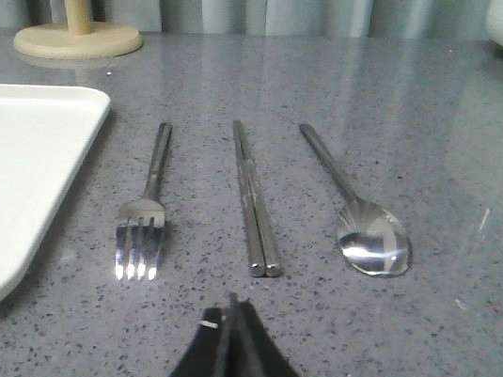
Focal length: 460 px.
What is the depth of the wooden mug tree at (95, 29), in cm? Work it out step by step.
Physical span ≈ 13.8 cm
Edge pixels: (23, 29), (136, 29)
Apparent span = 136 − 23 = 113 px
Distance = focal length × physical span ÷ apparent span = 460 × 13.8 ÷ 113 = 56.2 cm
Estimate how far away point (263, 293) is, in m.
0.21
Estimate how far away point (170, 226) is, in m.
0.25
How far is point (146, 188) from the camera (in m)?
0.28
